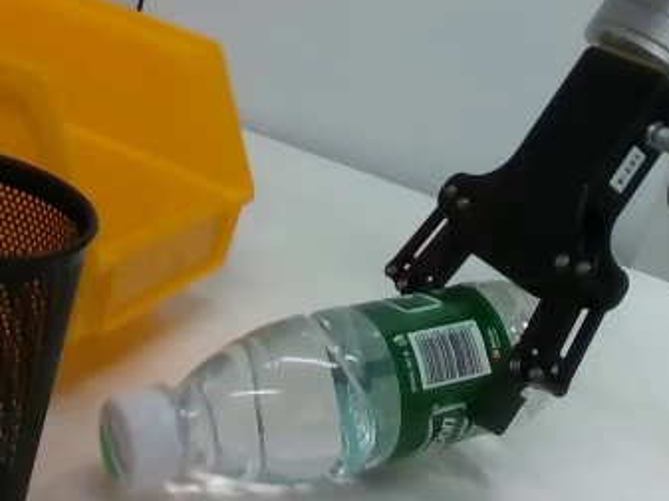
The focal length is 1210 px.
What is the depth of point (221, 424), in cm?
39.2
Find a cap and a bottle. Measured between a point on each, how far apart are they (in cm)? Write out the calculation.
Cap: pixel (143, 450), depth ~ 38.1 cm
Bottle: pixel (332, 392), depth ~ 41.0 cm
Offset in the image plane ~ 6.0 cm
Depth offset = 41.0 - 38.1 = 2.9 cm
Straight-line distance = sqrt(offset in the image plane**2 + depth offset**2) = sqrt(6.0**2 + 2.9**2) = 6.7 cm
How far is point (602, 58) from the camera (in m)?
0.464
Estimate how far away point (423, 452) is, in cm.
45.2
